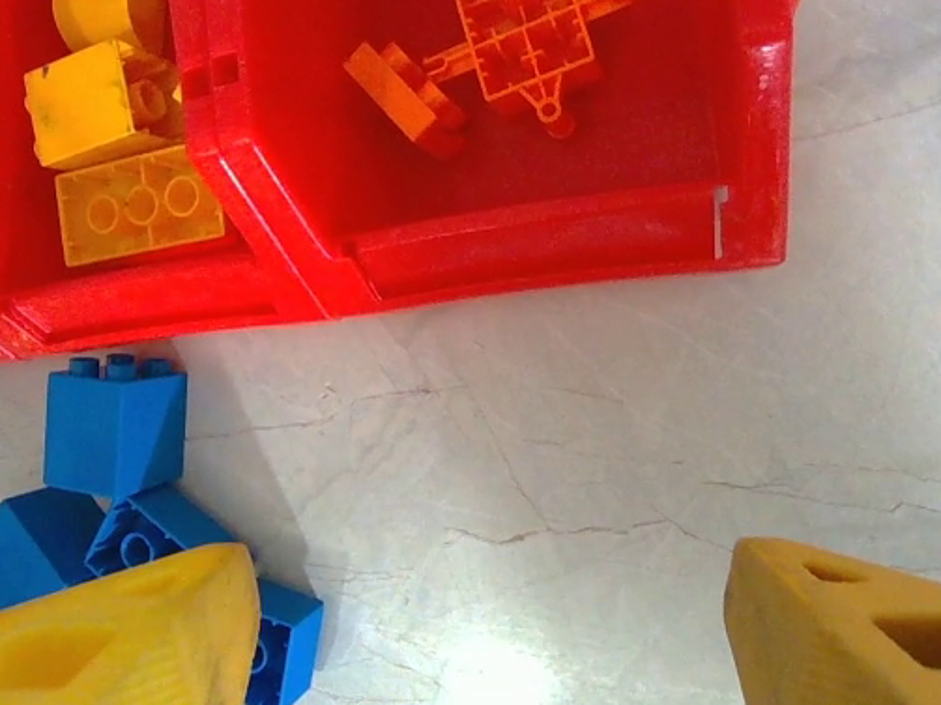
Query: Could you tell me how long the orange lego at (x=388, y=77) is in the real world? Use a full sentence.
Result: The longest side of the orange lego at (x=388, y=77) is approximately 39 millimeters.
